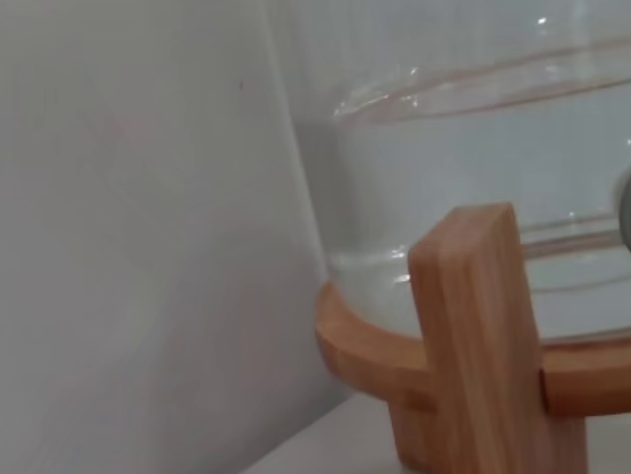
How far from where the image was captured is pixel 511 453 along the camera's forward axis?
0.212 m

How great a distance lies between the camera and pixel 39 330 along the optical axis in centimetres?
36.9

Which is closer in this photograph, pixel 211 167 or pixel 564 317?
pixel 564 317

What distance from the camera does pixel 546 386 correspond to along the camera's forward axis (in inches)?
9.03

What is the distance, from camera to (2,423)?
1.179ft

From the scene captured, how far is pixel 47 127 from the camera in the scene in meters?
0.366

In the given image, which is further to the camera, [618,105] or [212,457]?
[212,457]

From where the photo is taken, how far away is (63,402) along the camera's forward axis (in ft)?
1.244

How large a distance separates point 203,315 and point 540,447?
229mm

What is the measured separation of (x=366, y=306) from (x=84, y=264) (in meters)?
0.146

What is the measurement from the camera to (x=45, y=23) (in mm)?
362

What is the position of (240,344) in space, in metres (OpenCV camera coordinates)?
(-0.035, 0.050, 0.449)

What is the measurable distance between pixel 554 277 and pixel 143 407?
0.214 meters

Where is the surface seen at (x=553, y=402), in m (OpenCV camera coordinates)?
(0.055, 0.038, 0.229)

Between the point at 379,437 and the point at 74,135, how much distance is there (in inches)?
7.35

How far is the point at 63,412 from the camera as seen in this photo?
379 millimetres

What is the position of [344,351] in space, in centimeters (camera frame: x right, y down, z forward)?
(0.8, 3.2, 27.1)

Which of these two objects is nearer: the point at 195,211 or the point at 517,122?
the point at 517,122

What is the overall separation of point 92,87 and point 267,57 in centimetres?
10.1

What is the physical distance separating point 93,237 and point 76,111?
50 millimetres

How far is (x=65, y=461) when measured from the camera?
0.381 metres
